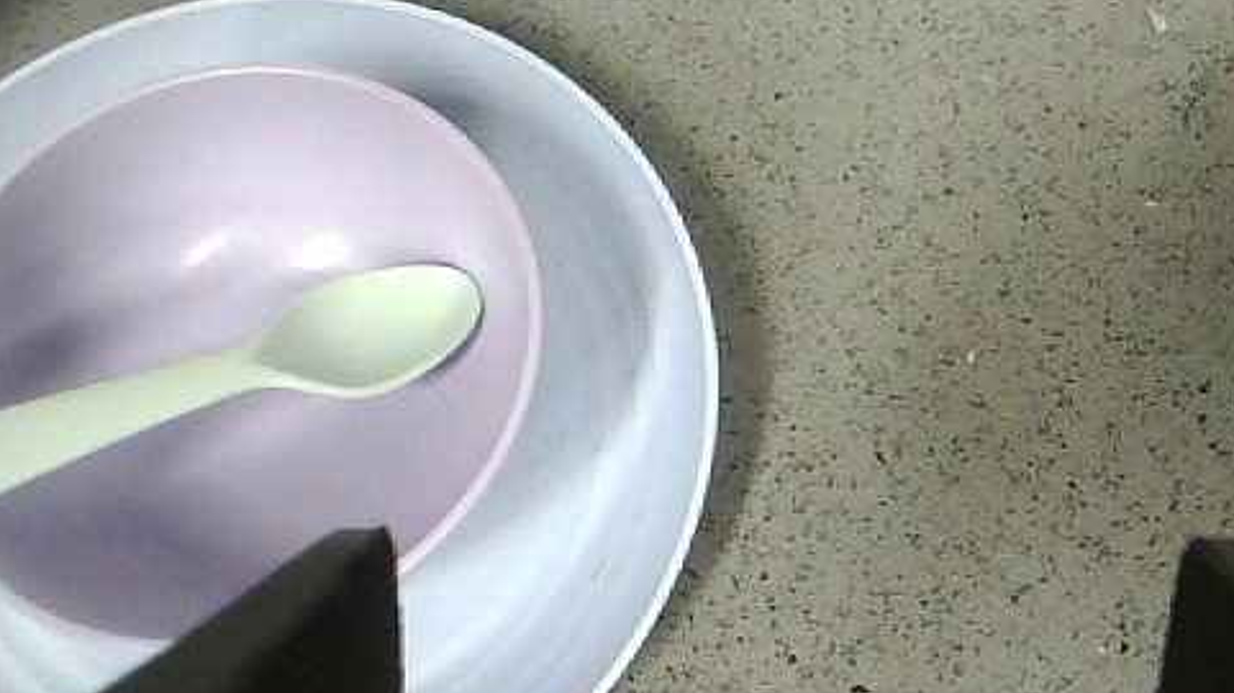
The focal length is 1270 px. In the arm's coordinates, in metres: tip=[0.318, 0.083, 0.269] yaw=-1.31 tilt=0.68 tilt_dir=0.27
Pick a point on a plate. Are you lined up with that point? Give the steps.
Plate: pixel (614, 378)
Going straight down, the gripper lands at: (782, 682)
Error right in the image ≈ -0.045 m
Error up in the image ≈ 0.075 m
Image right, in the arm's axes = (cos(yaw), sin(yaw)) = (cos(-1.31), sin(-1.31)) = (0.258, -0.966)
Image up, in the arm's axes = (-sin(yaw), cos(yaw)) = (0.966, 0.258)
Move = error right × image right + error up × image up = -0.045 × (0.258, -0.966) + 0.075 × (0.966, 0.258) = (0.061, 0.063) m
Target = tip + move = (0.318, 0.083) + (0.061, 0.063) = (0.379, 0.146) m
Distance to move = √(0.061² + 0.063²) = 0.088 m
Lined up (within 0.02 m)? 0.088 ≥ 0.02, so no
